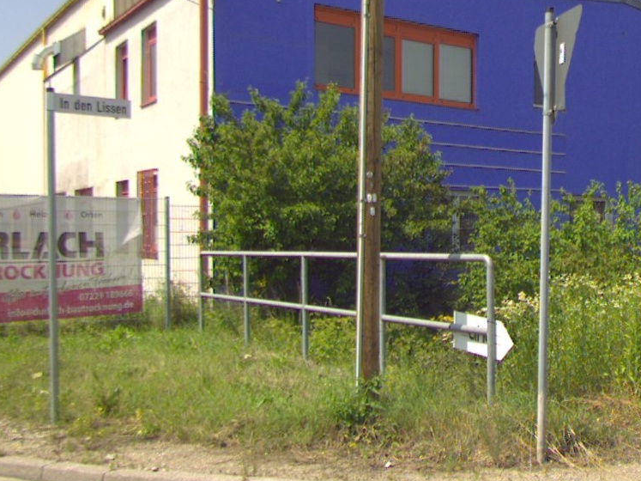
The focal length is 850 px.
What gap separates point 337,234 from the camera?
14.5 meters

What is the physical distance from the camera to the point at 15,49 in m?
33.5

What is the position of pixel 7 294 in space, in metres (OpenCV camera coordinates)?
(-4.30, 0.73, 12.87)

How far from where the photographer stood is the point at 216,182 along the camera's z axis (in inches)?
587

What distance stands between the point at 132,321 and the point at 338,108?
4.80 metres

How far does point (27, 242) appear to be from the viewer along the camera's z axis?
13041 millimetres

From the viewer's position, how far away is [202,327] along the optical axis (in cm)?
1261

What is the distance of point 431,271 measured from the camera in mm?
15847

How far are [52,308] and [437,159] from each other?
27.9ft

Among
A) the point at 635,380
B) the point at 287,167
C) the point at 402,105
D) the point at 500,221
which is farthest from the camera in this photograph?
the point at 402,105

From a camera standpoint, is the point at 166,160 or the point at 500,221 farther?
the point at 166,160

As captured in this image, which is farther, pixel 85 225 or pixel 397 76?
pixel 397 76

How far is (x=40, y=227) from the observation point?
13.1m

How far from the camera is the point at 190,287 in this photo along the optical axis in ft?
46.6

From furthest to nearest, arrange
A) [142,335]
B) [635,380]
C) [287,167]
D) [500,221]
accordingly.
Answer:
1. [500,221]
2. [287,167]
3. [142,335]
4. [635,380]

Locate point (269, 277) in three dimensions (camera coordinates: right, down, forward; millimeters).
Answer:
(-797, 572, 14258)

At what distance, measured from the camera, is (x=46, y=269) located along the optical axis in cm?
1317

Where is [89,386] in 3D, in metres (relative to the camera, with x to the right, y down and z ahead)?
(-1.97, 1.23, 7.90)

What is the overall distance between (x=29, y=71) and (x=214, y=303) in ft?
69.4

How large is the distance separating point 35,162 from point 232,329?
69.3ft

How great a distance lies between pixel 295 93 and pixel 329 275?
3.11 meters

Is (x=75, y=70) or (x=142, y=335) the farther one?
(x=75, y=70)

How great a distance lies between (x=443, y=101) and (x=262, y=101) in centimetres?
492
